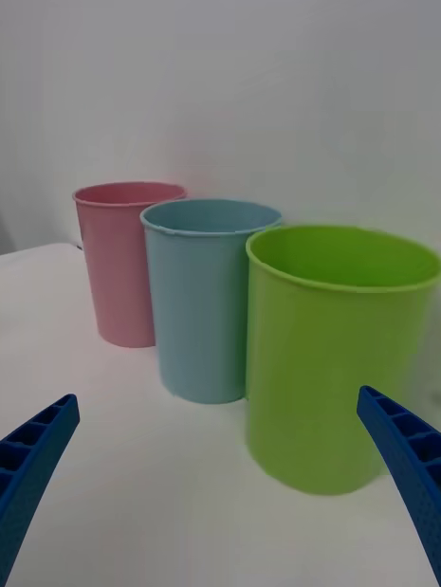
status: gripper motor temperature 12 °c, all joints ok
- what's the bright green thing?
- it's an open, round plastic bin or cup.
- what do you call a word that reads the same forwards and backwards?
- a palindrome
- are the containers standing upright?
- yes, they're all standing upright.
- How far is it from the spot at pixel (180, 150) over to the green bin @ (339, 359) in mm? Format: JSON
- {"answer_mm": 429}
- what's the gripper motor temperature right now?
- 12 °c
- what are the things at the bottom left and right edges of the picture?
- they're the blue fingers of a gripper.
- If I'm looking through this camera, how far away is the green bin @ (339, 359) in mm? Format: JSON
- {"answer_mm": 286}
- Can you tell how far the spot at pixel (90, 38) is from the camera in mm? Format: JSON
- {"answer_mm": 653}
